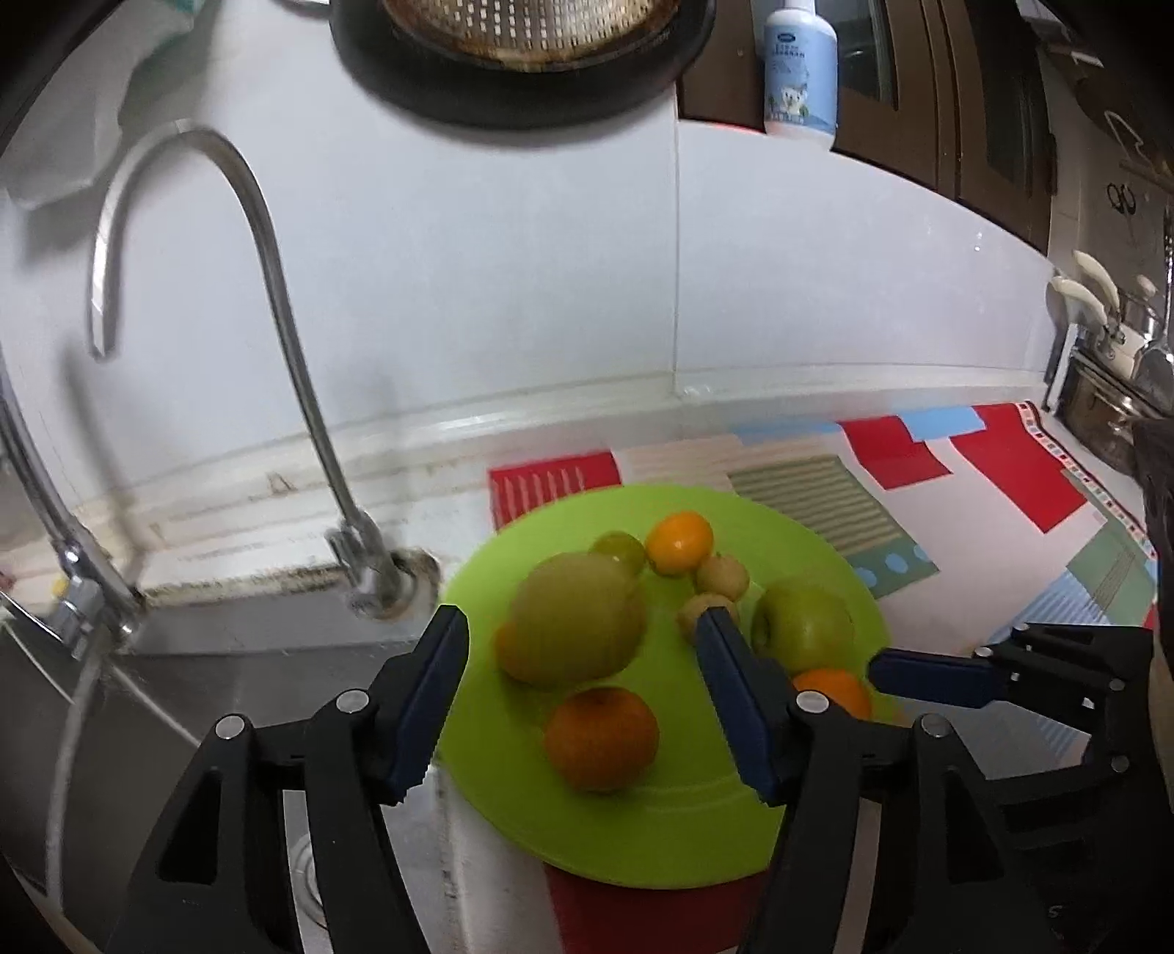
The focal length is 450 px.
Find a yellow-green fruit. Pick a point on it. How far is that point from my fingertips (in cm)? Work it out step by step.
Where the fingertips would meet: pixel (581, 616), depth ≈ 13.1 cm
Yellow-green fruit: pixel (580, 614), depth ≈ 15.4 cm
Ahead = object depth − fingertip depth = 15.4 − 13.1 = 2.3 cm
Right of the fingertips ≈ 0.0 cm
Down from the fingertips ≈ 0.6 cm
Total distance = √(ahead² + right² + down²) = √(2.3² + 0.0² + 0.6²) = 2.4 cm
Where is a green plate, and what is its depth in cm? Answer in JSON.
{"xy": [690, 826], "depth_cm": 12.9}
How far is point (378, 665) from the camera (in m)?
0.226
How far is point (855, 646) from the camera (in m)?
0.180
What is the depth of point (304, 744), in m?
0.066
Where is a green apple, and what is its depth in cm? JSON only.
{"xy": [800, 624], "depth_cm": 15.9}
